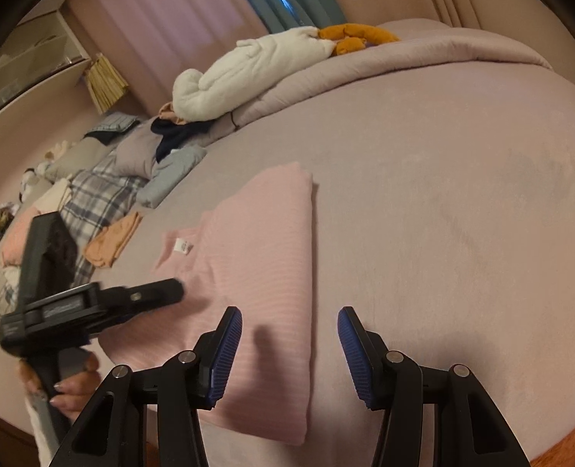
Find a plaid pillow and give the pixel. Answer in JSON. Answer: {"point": [98, 194]}
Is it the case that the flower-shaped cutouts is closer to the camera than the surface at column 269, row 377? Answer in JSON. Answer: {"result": null}
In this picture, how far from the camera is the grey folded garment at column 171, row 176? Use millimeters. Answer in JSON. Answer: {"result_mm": 599}
